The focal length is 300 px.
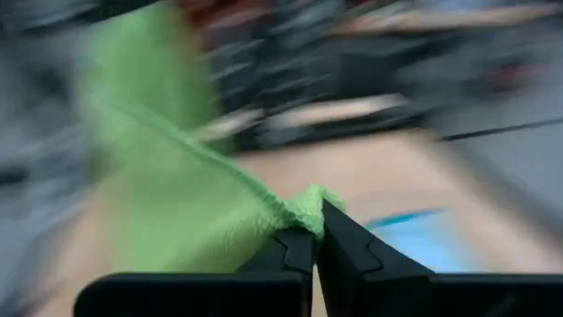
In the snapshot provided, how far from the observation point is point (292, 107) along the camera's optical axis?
65.8 cm

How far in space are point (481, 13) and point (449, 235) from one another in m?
2.644

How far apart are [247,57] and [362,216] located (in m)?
0.364

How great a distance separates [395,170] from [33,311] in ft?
1.921

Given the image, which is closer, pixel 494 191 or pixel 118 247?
pixel 118 247

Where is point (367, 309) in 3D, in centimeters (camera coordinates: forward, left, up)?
(5.5, -1.6, -2.8)

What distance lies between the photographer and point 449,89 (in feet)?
8.724

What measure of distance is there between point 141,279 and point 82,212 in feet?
1.852

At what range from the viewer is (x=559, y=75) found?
259.2 centimetres

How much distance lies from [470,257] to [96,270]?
1.553ft

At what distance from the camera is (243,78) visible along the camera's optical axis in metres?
0.592

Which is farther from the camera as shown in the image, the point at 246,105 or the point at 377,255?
the point at 246,105

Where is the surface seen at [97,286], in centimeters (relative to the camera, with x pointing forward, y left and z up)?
(3.5, 2.2, -1.5)

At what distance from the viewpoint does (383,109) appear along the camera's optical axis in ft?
2.422

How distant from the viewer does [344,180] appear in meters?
0.548

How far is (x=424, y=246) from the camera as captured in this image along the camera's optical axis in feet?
1.078

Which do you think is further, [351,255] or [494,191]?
[494,191]

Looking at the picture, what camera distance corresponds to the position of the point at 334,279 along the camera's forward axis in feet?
0.249

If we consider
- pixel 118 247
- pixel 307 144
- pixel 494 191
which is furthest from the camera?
pixel 307 144

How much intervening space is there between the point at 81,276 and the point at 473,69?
3.160 metres

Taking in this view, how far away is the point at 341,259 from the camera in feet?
0.229

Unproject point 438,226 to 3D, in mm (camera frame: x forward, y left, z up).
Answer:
(350, -187, -81)

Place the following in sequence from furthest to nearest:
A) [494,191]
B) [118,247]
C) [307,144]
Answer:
[307,144] > [494,191] > [118,247]
